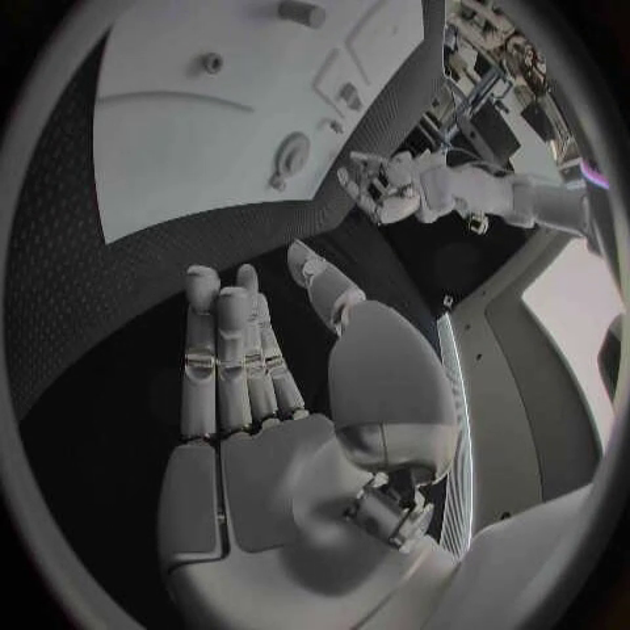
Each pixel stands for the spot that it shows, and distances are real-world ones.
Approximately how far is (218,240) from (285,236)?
0.218 metres

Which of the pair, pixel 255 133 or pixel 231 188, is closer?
pixel 255 133

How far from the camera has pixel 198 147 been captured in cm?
12.1

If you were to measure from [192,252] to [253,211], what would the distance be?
0.115m

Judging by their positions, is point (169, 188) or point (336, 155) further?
point (336, 155)

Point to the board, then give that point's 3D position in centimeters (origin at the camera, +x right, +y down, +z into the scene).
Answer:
[171,158], at (-12.6, -11.3, 10.6)

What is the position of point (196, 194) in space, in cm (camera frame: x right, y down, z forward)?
(-13.0, -10.8, 15.9)

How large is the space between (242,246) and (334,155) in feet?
0.779

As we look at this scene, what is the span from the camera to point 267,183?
9.33 inches

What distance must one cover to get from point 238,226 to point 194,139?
0.520ft

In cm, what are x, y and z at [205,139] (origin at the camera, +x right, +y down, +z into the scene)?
(-10.0, -13.3, 12.0)

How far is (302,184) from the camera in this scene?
1.020ft

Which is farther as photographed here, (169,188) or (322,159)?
(322,159)

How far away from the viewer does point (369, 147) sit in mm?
377

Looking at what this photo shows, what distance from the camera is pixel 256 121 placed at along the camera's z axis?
0.144 m

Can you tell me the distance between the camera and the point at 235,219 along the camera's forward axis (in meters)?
0.252

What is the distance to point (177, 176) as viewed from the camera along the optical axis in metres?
0.125

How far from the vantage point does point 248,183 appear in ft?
0.689
